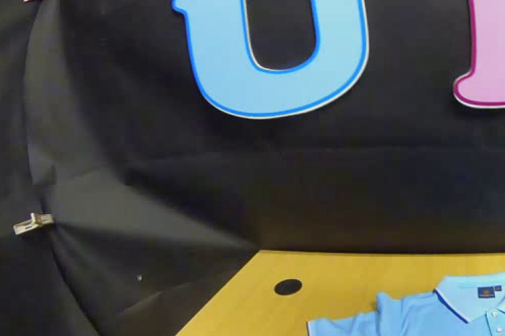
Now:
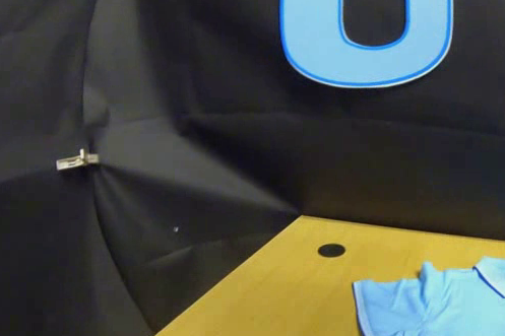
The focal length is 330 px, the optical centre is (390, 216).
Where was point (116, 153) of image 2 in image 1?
[68, 211]
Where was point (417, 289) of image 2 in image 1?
[373, 323]
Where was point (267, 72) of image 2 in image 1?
[191, 110]
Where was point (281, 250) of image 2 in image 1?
[240, 290]
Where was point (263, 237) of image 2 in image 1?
[223, 277]
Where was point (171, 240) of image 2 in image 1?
[136, 289]
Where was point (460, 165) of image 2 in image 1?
[405, 183]
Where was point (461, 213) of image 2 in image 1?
[417, 231]
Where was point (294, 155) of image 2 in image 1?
[234, 192]
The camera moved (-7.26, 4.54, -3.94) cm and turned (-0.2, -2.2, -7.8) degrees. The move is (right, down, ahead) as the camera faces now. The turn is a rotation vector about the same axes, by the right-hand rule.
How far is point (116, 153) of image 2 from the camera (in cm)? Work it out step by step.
Same point in image 1: (68, 211)
Lens distortion: too large to triangulate
Depth ≈ 49.7 cm
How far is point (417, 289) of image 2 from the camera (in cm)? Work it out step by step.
Same point in image 1: (373, 323)
Lens distortion: too large to triangulate
Depth ≈ 52.2 cm
